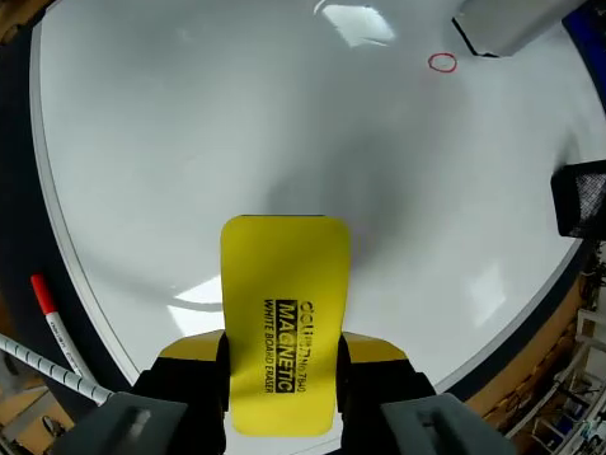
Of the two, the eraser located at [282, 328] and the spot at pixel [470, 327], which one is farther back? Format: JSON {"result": "spot at pixel [470, 327]"}
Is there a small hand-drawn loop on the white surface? Yes, there is.
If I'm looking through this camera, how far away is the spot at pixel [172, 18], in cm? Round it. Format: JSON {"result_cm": 15}
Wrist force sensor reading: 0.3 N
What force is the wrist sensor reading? 0.3 N
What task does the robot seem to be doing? It seems to be wiping marks off a whiteboard with an eraser.
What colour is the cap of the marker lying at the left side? The marker's cap is red.
